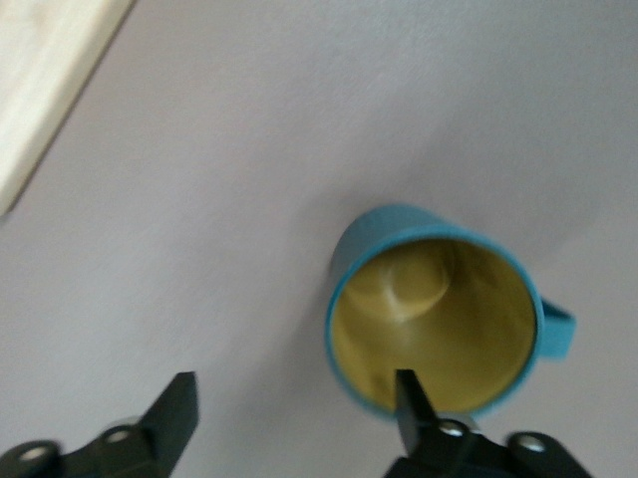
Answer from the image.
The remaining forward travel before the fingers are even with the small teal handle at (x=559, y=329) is 0.01 meters.
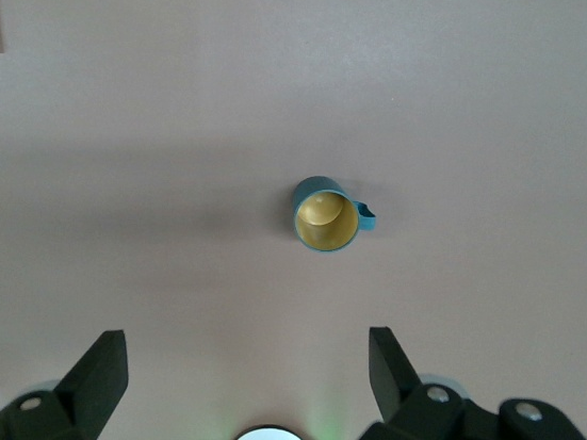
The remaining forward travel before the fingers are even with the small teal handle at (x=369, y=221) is 0.36 meters.
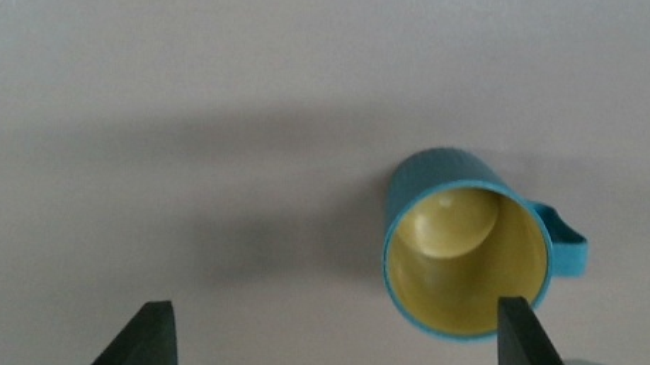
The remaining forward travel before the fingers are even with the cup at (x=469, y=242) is 0.18 meters.
